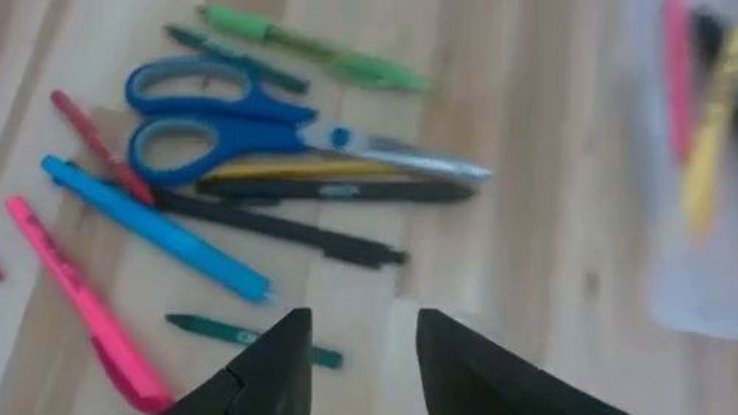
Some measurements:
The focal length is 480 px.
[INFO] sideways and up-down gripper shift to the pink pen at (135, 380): 9.5 cm to the left and 8.0 cm down
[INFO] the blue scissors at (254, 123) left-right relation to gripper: Left
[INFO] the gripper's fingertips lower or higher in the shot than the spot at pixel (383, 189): Lower
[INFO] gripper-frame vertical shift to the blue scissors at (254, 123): 2.7 cm up
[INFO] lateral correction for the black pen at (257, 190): Left
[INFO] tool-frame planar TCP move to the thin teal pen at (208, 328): 6.5 cm to the left and 6.4 cm down
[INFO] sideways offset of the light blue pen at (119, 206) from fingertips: 10.8 cm to the left
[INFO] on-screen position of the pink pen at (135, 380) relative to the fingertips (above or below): Below
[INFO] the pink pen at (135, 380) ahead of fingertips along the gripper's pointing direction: 8.9 cm
